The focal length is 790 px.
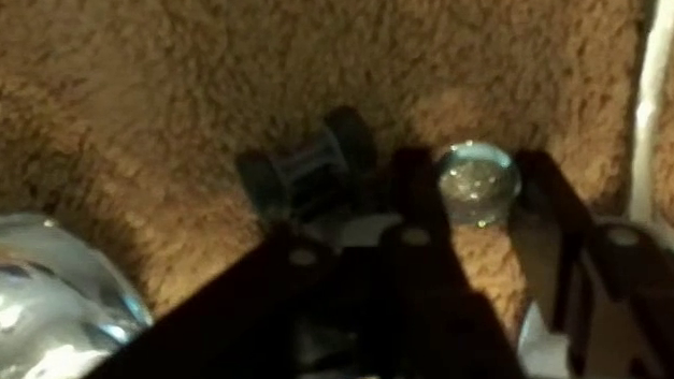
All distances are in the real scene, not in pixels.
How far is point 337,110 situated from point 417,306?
64 millimetres

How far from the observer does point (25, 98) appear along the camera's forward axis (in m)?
0.151

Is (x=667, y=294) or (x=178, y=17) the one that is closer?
(x=667, y=294)

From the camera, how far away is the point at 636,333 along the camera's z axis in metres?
0.102

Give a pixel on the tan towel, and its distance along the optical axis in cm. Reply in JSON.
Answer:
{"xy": [84, 0], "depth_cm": 14.2}

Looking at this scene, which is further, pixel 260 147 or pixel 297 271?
pixel 260 147

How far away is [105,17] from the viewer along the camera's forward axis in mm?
144

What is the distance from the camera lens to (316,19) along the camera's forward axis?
5.86 inches

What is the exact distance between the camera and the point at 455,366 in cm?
9.2

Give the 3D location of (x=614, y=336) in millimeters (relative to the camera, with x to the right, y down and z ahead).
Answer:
(38, 20, 112)

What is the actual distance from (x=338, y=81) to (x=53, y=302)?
0.226 feet

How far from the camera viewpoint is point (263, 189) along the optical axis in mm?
158

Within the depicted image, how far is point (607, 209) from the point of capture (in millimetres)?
176

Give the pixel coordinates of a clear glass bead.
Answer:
(478, 185)

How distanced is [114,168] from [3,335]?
38 millimetres

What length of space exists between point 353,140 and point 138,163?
0.044 meters

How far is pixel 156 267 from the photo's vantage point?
6.66 inches

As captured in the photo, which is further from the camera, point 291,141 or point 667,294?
point 291,141

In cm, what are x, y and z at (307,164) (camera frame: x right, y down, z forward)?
(-0.6, -0.5, 15.6)
